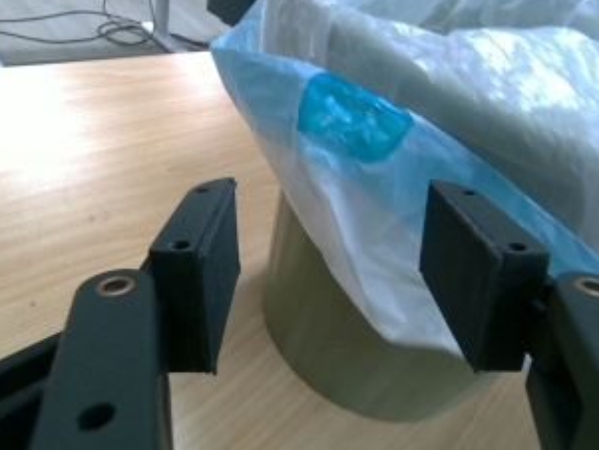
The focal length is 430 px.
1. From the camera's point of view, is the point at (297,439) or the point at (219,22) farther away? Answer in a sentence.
That would be the point at (219,22).
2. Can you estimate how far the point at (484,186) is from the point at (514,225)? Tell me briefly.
~47 millimetres
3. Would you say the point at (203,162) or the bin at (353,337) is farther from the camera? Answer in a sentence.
It's the point at (203,162).
